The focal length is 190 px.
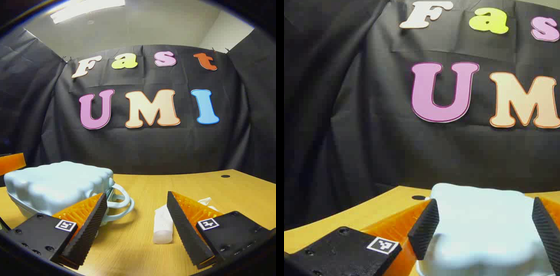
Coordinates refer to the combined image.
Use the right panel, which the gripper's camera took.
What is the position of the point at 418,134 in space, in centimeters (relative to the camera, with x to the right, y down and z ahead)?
(-1.6, -1.7, 82.3)

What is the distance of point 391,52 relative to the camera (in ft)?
2.840

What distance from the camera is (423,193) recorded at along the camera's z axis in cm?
72.8

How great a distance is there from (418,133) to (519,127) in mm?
443

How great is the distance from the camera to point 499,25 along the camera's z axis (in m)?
0.731

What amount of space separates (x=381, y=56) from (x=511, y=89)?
26.90 inches

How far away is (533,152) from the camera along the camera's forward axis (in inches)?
26.89

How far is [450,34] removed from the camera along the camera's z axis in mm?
783

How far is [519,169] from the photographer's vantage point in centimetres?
70.6

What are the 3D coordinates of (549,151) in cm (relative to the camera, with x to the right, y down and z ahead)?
(54.7, 8.2, 66.0)

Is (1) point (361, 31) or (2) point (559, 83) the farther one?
(1) point (361, 31)

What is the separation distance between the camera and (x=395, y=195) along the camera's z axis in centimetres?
70.4

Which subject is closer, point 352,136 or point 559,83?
point 559,83

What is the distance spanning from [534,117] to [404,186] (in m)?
0.696

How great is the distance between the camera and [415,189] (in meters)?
0.791

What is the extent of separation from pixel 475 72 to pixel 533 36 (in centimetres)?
39.8
